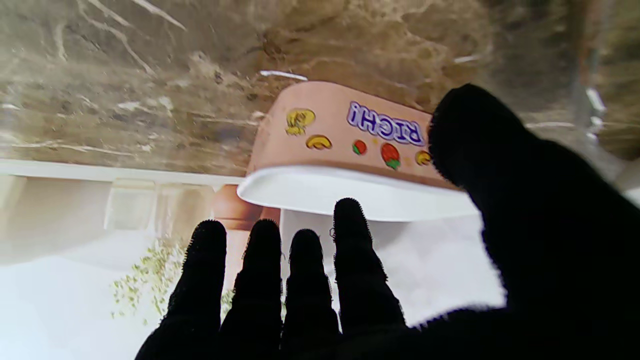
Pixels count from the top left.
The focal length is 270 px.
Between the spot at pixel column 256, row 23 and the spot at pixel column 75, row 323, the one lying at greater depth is the spot at pixel column 75, row 323.
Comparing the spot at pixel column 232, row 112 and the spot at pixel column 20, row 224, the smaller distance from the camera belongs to the spot at pixel column 232, row 112.
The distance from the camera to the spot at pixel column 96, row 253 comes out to 44 centimetres.
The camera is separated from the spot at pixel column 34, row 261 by 43 centimetres.
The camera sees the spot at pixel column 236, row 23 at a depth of 12 centimetres.
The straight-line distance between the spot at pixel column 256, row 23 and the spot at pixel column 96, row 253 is 49 centimetres.
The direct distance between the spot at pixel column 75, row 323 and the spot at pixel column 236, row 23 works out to 52 centimetres.
